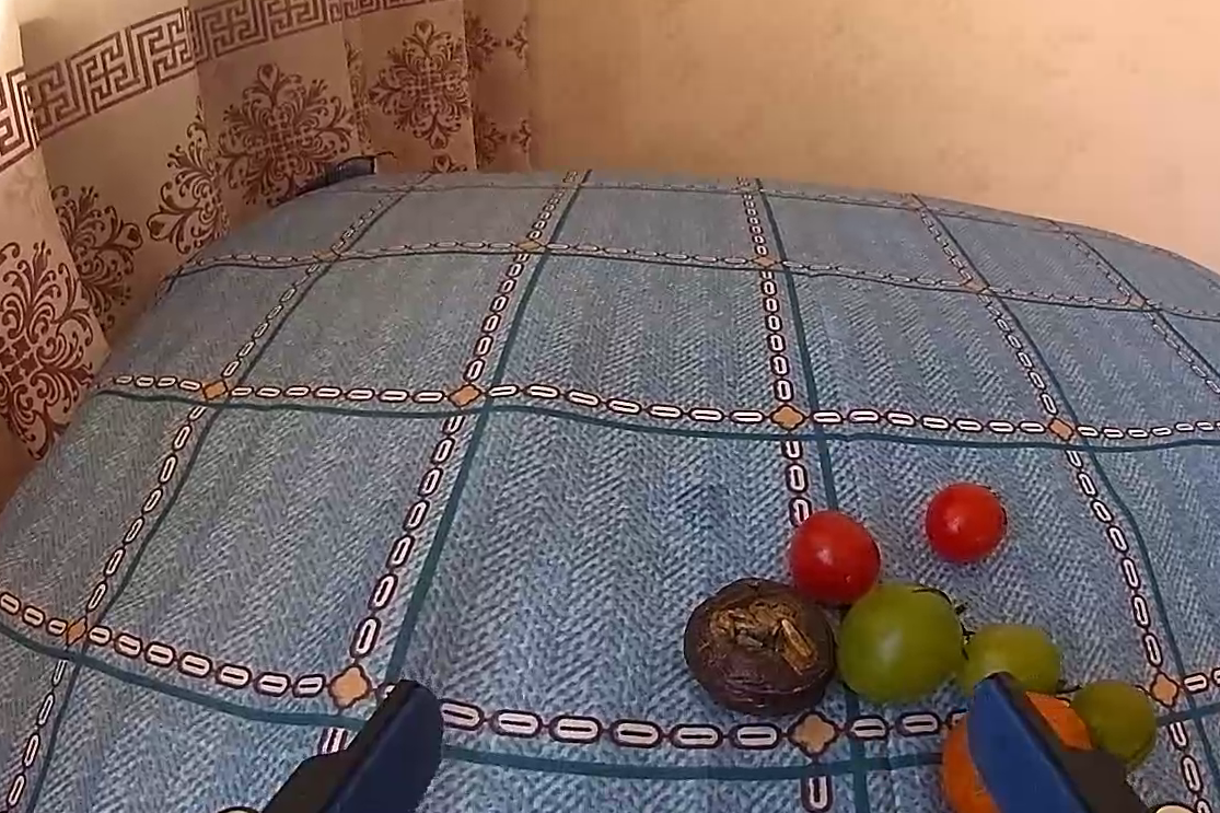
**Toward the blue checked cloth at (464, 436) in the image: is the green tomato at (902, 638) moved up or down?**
Up.

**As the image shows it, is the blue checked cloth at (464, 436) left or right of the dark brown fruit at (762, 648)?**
Left.

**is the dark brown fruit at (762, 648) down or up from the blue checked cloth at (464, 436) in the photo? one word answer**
Down.

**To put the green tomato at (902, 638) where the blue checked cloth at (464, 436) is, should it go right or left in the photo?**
Left.

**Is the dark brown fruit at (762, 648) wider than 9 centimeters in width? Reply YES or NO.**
NO.

